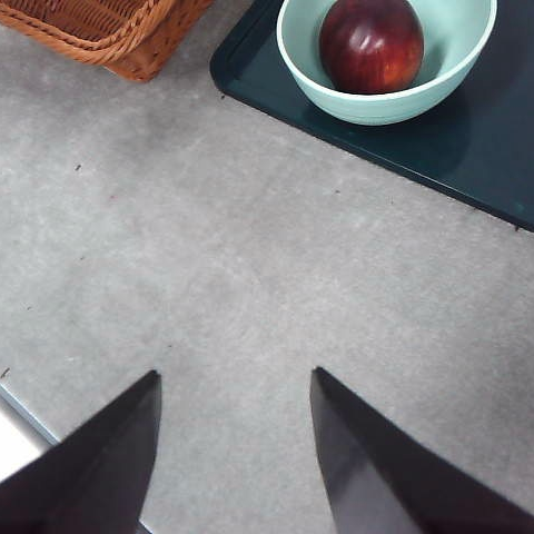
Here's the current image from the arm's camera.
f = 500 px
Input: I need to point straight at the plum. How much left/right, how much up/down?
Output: The end effector points straight at the plum after shifting 3.0 inches right and 3.3 inches up.
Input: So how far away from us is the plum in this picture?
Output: The camera sees the plum at a depth of 11.1 inches.
